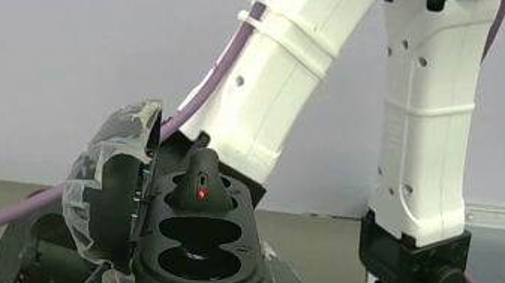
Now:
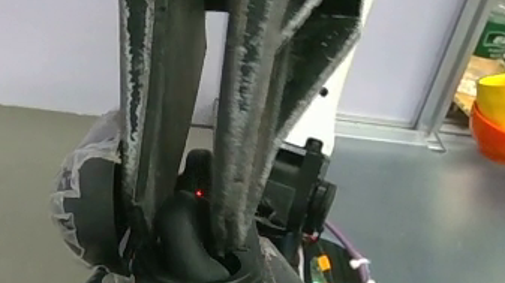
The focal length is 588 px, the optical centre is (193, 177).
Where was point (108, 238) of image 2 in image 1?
moved
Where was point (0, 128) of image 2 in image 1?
hidden
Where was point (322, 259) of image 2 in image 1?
out of view
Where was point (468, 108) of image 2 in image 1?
out of view
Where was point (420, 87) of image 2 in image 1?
out of view
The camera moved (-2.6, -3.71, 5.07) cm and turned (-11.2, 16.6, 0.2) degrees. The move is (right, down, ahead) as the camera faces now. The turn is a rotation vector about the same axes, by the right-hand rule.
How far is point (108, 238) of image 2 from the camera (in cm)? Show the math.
In image 1: it moved, so can't triangulate
Depth by eye ≈ 10.7 cm
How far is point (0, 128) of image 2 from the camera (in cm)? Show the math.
In image 1: hidden, so can't triangulate
Depth by eye ≈ 71.1 cm
